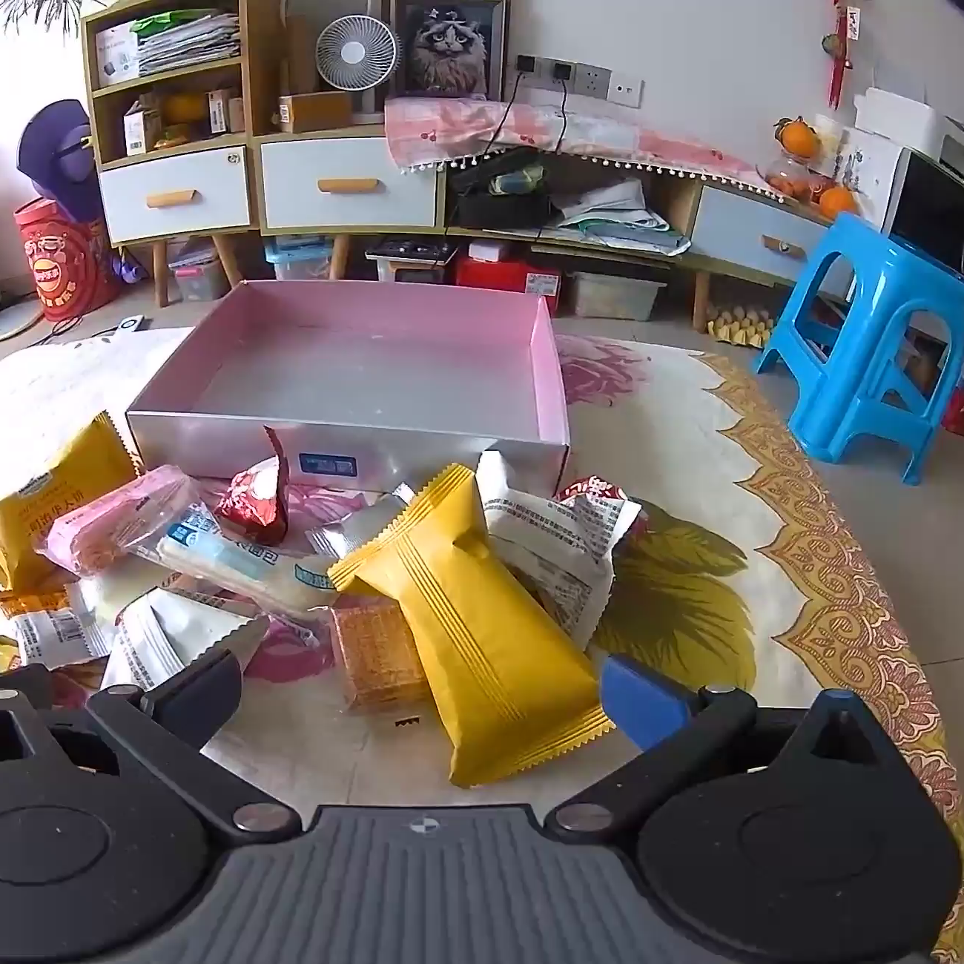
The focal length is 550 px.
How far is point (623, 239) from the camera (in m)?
0.982
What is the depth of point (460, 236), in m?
1.035
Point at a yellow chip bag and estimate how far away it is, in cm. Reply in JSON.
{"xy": [512, 684], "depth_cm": 17.8}
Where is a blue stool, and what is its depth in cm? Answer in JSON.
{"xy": [842, 389], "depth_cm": 78.6}
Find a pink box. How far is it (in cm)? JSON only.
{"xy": [377, 386], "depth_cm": 37.8}
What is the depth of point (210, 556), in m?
0.231
